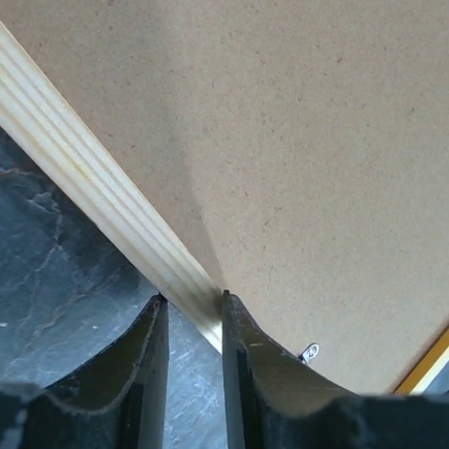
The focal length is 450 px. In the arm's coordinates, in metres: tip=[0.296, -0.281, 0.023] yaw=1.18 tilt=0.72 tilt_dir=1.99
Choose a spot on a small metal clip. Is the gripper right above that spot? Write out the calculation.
Small metal clip: pixel (311, 351)
Going straight down, the gripper lands at: (194, 303)
Error right in the image ≈ 0.072 m
Error up in the image ≈ -0.051 m
Image right, in the arm's axes = (cos(yaw), sin(yaw)) = (cos(1.18), sin(1.18)) = (0.381, 0.925)
Image up, in the arm's axes = (-sin(yaw), cos(yaw)) = (-0.925, 0.381)
Move = error right × image right + error up × image up = 0.072 × (0.381, 0.925) + (-0.051) × (-0.925, 0.381) = (0.075, 0.047) m
Goal = tip + move = (0.296, -0.281) + (0.075, 0.047) = (0.371, -0.234) m
Distance to move = √(0.075² + 0.047²) = 0.089 m
Lined up (within 0.02 m)? 0.089 ≥ 0.02, so no
